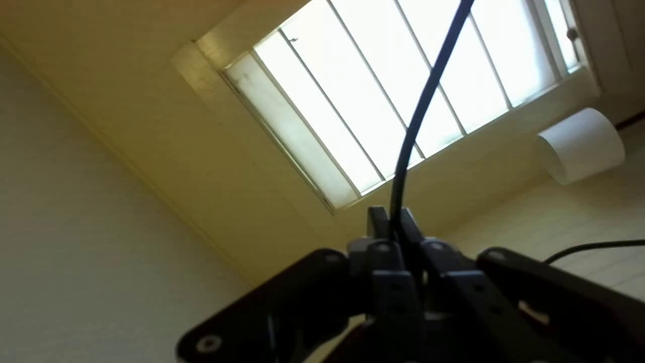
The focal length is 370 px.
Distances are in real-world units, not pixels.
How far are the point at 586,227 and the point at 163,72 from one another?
6.194ft

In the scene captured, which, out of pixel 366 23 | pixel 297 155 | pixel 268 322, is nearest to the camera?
pixel 268 322

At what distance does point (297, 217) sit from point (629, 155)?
61.34 inches

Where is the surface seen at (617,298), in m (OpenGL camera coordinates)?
(0.078, -0.031, -0.099)

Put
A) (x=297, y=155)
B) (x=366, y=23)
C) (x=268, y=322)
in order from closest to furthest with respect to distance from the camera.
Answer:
(x=268, y=322) < (x=366, y=23) < (x=297, y=155)

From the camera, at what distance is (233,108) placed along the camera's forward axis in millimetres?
1705

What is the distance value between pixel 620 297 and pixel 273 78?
64.21 inches

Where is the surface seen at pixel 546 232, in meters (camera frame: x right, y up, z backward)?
(0.976, -0.214, -1.634)

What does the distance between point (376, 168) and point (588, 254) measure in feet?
3.094

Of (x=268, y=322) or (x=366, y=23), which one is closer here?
(x=268, y=322)

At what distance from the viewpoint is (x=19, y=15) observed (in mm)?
1439

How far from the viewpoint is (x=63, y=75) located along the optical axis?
62.01 inches

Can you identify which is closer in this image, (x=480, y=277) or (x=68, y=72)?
(x=480, y=277)

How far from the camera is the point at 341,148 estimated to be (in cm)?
181.4

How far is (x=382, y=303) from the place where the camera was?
9.1cm

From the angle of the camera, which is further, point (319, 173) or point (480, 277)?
point (319, 173)

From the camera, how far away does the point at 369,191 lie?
1934mm

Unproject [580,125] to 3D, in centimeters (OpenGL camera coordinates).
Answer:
(104.4, 24.1, -151.4)

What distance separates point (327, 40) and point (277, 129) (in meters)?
0.489

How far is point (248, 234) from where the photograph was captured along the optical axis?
2108 millimetres

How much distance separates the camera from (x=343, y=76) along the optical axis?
158.6cm

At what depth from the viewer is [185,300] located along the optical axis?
5.810ft

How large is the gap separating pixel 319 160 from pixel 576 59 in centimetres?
120.2
